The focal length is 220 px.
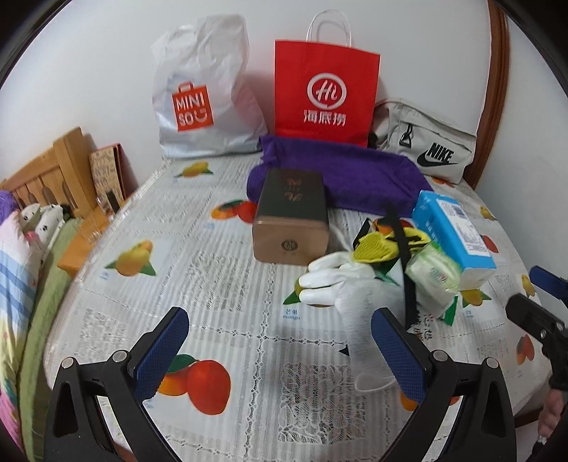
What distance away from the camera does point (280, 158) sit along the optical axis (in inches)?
16.83

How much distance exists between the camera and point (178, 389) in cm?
15.3

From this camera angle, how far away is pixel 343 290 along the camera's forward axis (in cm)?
20.1

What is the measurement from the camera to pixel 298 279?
24.6 centimetres

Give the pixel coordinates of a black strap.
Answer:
[404, 258]

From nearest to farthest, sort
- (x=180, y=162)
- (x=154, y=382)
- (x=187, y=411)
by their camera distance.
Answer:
(x=154, y=382) < (x=187, y=411) < (x=180, y=162)

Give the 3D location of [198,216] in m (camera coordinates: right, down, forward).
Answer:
(-0.125, -0.047, 0.313)

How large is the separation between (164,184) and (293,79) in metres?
0.350

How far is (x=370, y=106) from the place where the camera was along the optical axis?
38.8cm

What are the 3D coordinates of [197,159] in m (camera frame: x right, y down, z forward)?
(-0.189, -0.199, 0.444)

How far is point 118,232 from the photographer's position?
0.283m

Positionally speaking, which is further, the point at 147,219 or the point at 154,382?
the point at 147,219

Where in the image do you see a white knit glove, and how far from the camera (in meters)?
(341, 284), 0.212 meters

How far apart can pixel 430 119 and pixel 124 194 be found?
3.279ft

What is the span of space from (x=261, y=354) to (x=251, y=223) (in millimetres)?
181

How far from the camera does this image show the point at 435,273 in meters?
0.157

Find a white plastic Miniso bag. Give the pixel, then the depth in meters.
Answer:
[198, 96], 0.320 meters

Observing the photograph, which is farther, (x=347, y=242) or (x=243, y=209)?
(x=243, y=209)

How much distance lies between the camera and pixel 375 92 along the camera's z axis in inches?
14.20

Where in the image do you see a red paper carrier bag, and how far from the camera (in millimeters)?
[325, 92], 379 millimeters

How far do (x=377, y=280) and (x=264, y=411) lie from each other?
0.551ft
